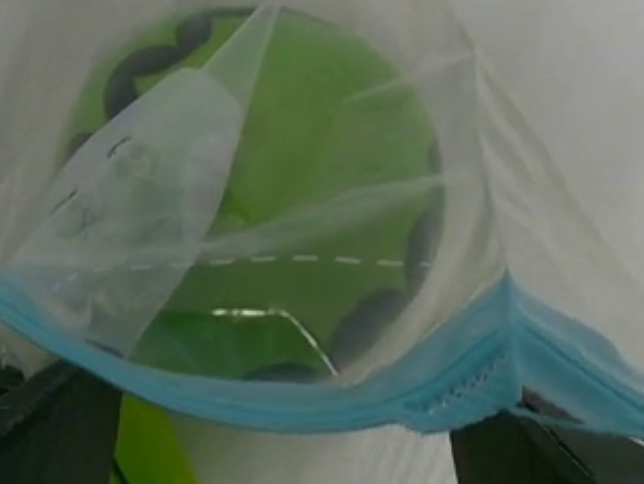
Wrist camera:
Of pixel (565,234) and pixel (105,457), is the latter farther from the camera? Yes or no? no
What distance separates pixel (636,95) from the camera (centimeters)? 22.7 centimeters
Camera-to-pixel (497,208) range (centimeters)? 22.4 centimeters
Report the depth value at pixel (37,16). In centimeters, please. 21.6 centimeters
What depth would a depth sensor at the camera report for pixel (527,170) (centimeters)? 22.6 centimeters
